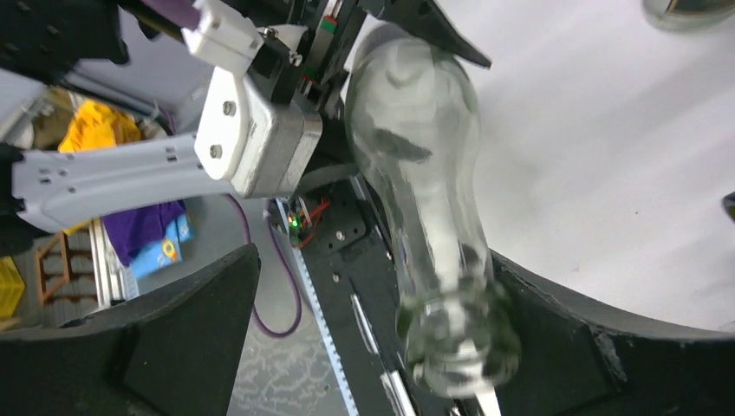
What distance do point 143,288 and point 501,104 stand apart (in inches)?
25.32

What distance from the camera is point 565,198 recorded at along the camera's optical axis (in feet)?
1.201

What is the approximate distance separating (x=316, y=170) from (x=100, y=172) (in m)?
0.247

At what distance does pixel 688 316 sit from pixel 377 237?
0.978 feet

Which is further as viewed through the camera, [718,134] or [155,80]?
[155,80]

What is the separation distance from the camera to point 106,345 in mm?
62

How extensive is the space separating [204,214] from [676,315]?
60.5cm

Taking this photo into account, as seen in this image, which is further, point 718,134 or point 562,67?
point 562,67

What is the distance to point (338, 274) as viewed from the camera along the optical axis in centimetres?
46.9

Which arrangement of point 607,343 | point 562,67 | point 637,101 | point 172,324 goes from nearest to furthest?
point 607,343 < point 172,324 < point 637,101 < point 562,67

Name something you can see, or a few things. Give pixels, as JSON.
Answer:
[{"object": "bottle", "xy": [416, 156]}]

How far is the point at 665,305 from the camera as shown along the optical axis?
317mm

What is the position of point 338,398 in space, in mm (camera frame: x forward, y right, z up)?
(445, -32, -225)

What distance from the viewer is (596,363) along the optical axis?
2.60 inches

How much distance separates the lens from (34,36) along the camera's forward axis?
0.177 metres

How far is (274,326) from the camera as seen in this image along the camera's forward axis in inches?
19.84

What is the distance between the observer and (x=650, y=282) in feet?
1.064

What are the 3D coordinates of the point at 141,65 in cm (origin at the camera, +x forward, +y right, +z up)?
(60.1, -36.2, 23.3)
